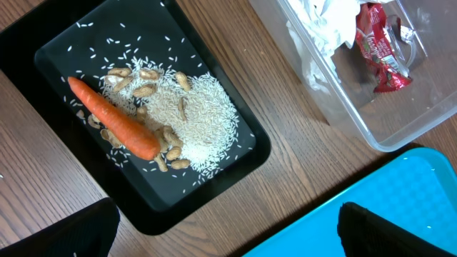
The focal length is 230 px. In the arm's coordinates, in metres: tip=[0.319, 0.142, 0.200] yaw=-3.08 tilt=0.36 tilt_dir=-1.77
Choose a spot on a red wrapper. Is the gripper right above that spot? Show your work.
Red wrapper: pixel (375, 31)
Where the gripper would land: (214, 138)
Offset right in the picture ≈ 0.177 m
Offset up in the picture ≈ 0.125 m
Picture right, in the arm's axes = (cos(yaw), sin(yaw)) = (cos(-3.08), sin(-3.08)) = (-0.998, -0.062)
Picture up, in the arm's axes = (-sin(yaw), cos(yaw)) = (0.062, -0.998)
Move = offset right × picture right + offset up × picture up = 0.177 × (-0.998, -0.062) + 0.125 × (0.062, -0.998) = (-0.169, -0.136) m
Goal = tip + move = (0.319, 0.142) + (-0.169, -0.136) = (0.150, 0.006) m
Length of the move = √((-0.169)² + (-0.136)²) = 0.217 m
Lined up (within 0.02 m)? 0.217 ≥ 0.02, so no
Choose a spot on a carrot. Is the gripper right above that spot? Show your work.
Carrot: pixel (138, 139)
Where the gripper would land: (214, 138)
Offset right in the picture ≈ -0.086 m
Offset up in the picture ≈ 0.003 m
Picture right, in the arm's axes = (cos(yaw), sin(yaw)) = (cos(-3.08), sin(-3.08)) = (-0.998, -0.062)
Picture up, in the arm's axes = (-sin(yaw), cos(yaw)) = (0.062, -0.998)
Move = offset right × picture right + offset up × picture up = -0.086 × (-0.998, -0.062) + 0.003 × (0.062, -0.998) = (0.086, 0.002) m
Goal = tip + move = (0.319, 0.142) + (0.086, 0.002) = (0.405, 0.144) m
Length of the move = √(0.086² + 0.002²) = 0.086 m
Lined up (within 0.02 m)? 0.086 ≥ 0.02, so no
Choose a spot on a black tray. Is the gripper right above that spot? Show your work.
Black tray: pixel (154, 214)
Where the gripper would land: (214, 138)
Offset right in the picture ≈ -0.078 m
Offset up in the picture ≈ -0.101 m
Picture right, in the arm's axes = (cos(yaw), sin(yaw)) = (cos(-3.08), sin(-3.08)) = (-0.998, -0.062)
Picture up, in the arm's axes = (-sin(yaw), cos(yaw)) = (0.062, -0.998)
Move = offset right × picture right + offset up × picture up = -0.078 × (-0.998, -0.062) + (-0.101) × (0.062, -0.998) = (0.072, 0.106) m
Goal = tip + move = (0.319, 0.142) + (0.072, 0.106) = (0.391, 0.248) m
Length of the move = √(0.072² + 0.106²) = 0.128 m
Lined up (within 0.02 m)? 0.128 ≥ 0.02, so no
